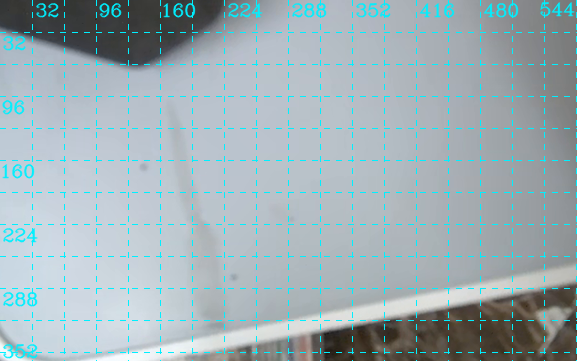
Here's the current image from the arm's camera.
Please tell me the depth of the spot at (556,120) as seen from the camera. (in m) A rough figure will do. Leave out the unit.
0.06
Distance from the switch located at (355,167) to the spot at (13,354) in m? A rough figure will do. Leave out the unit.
0.06
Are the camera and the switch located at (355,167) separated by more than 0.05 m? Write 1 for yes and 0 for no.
1
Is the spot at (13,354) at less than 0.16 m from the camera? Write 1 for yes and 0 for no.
1
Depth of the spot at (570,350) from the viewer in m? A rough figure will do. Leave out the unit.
0.08
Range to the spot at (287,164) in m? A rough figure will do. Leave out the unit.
0.06
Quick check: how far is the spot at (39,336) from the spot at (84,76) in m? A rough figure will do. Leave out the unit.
0.04
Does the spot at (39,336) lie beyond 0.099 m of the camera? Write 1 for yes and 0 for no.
0
